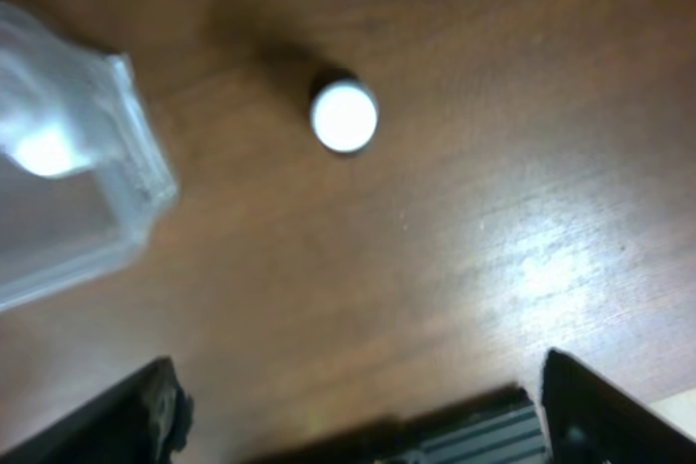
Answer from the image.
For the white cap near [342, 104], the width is 0.03 m.
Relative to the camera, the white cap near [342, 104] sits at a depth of 0.19 m.
